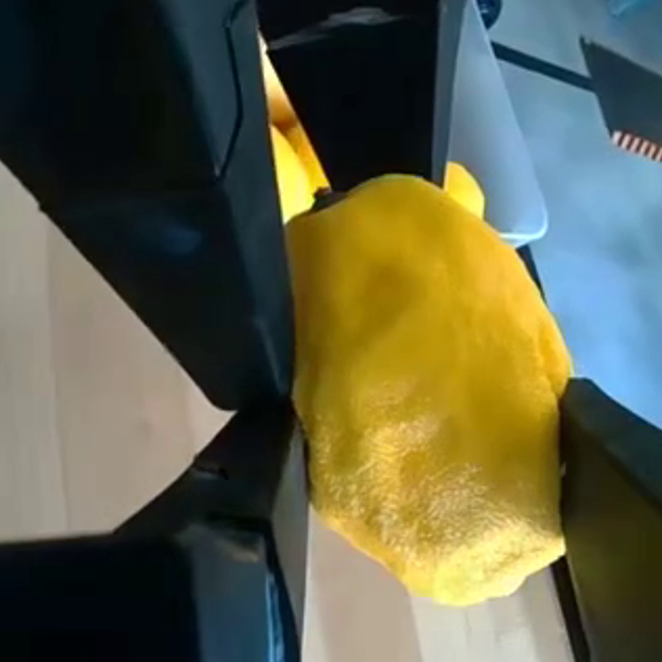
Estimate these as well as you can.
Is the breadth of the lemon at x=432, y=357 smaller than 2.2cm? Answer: No.
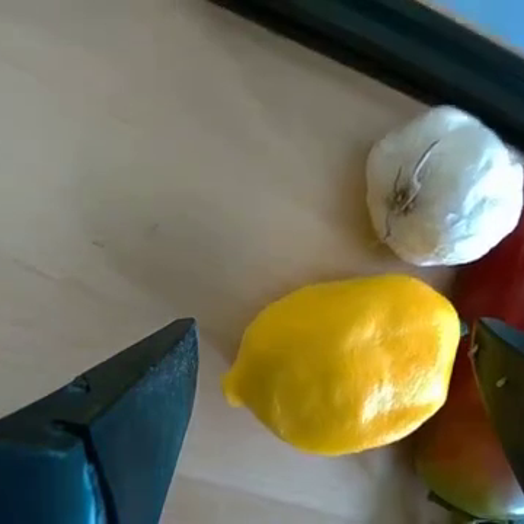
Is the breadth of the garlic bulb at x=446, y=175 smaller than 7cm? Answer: Yes.
